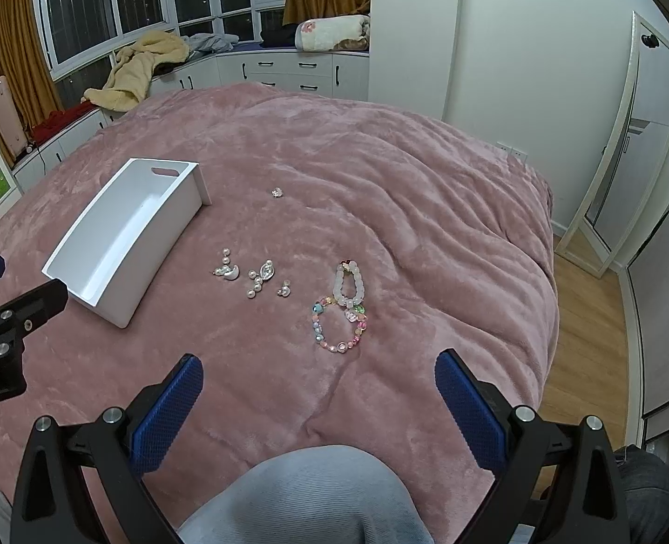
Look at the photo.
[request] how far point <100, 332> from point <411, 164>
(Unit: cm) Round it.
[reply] It's about 65 cm.
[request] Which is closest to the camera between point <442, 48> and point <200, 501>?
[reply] Point <200, 501> sits closer.
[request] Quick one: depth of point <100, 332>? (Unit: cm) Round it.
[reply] Depth: 34 cm.
